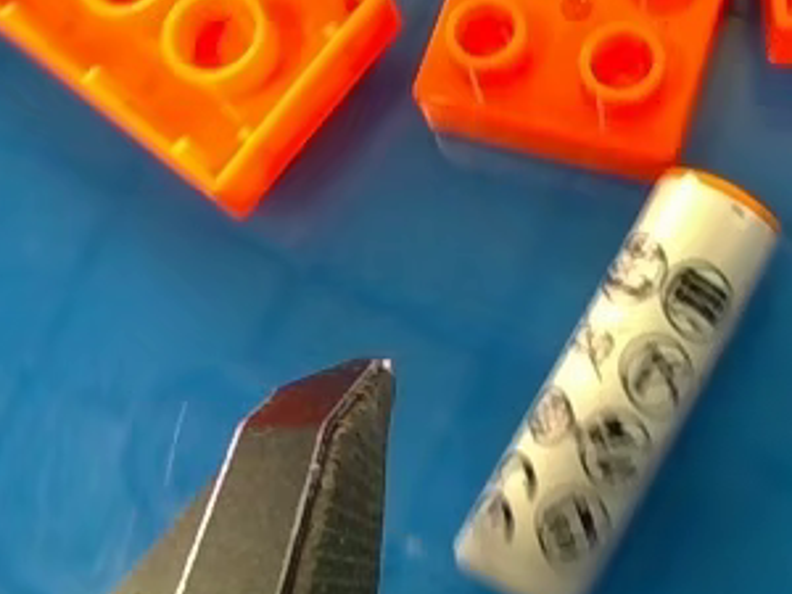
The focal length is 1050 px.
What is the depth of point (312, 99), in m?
0.133
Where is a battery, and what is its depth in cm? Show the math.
Pixel: (621, 392)
Opposite edges: (560, 359), (682, 426)
Apparent size = sqrt((682 - 560)^2 + (426 - 359)^2) = 139 px
Real size ≈ 1.6 cm
Distance from the camera = focal length * real size / apparent size = 1050 * 1.6 / 139 = 12.1 cm
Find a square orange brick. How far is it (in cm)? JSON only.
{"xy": [590, 25], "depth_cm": 12.9}
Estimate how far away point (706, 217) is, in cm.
11.8
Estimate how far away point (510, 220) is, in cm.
13.7
